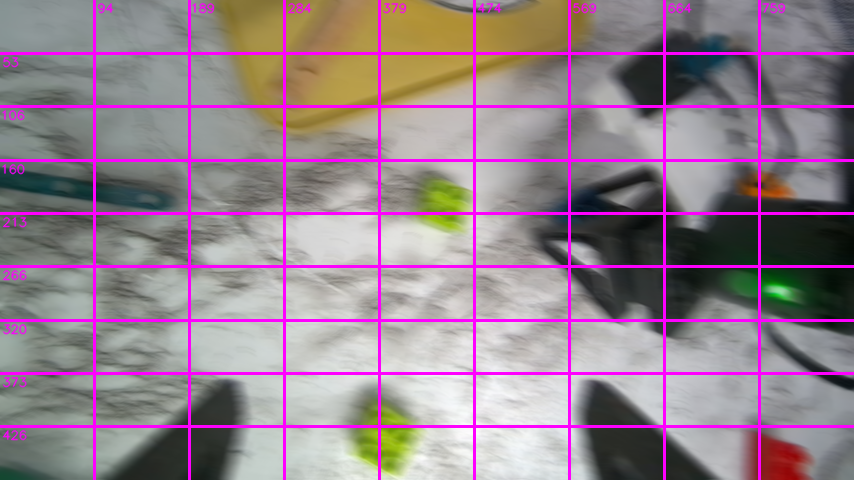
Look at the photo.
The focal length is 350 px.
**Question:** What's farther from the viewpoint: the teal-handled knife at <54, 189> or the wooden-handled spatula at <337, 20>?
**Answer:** The teal-handled knife.

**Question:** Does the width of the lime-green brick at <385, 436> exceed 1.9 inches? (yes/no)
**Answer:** No.

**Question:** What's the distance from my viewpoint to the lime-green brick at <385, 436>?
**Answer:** About 9 inches.

